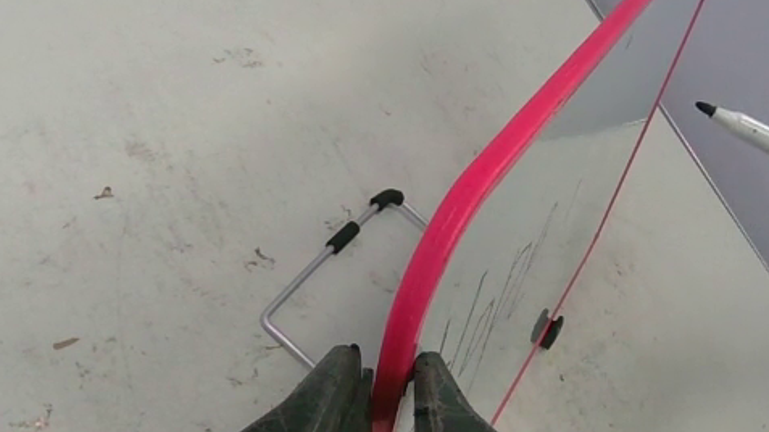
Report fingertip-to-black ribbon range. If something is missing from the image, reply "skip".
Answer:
skip
